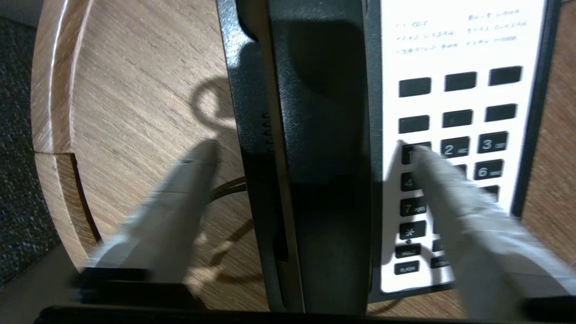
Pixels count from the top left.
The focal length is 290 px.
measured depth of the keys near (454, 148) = 0.148 m
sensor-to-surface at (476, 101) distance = 0.142 m
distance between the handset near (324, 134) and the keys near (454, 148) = 0.076 m
